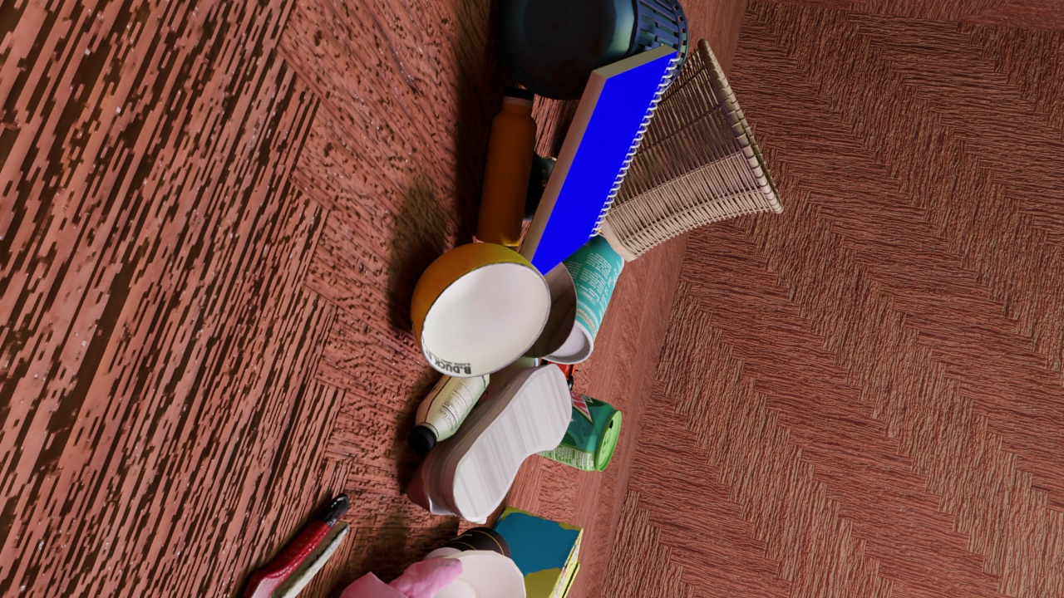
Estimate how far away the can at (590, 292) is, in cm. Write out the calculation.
Edges: (601, 235), (554, 363)
Actual span ~ 17.1 cm
Apparent span = sqrt((601 - 554)**2 + (363 - 235)**2) = 136 px
Focal length ~ 760 px
Distance from the camera = focal length * actual span / apparent span = 760 * 17.1 / 136 = 95.6 cm
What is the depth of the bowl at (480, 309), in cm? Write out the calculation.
Edges: (410, 309), (550, 309)
Actual span ~ 11.7 cm
Apparent span = 550 - 410 = 140 px
Distance from the camera = focal length * actual span / apparent span = 760 * 11.7 / 140 = 63.5 cm
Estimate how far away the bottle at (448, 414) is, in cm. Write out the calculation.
Edges: (475, 376), (420, 453)
Actual span ~ 8.7 cm
Apparent span = sqrt((475 - 420)**2 + (453 - 376)**2) = 95 px
Distance from the camera = focal length * actual span / apparent span = 760 * 8.7 / 95 = 69.6 cm
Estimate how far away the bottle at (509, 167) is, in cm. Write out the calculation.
Edges: (519, 89), (497, 244)
Actual span ~ 14.8 cm
Apparent span = sqrt((519 - 497)**2 + (244 - 89)**2) = 157 px
Distance from the camera = focal length * actual span / apparent span = 760 * 14.8 / 157 = 71.6 cm
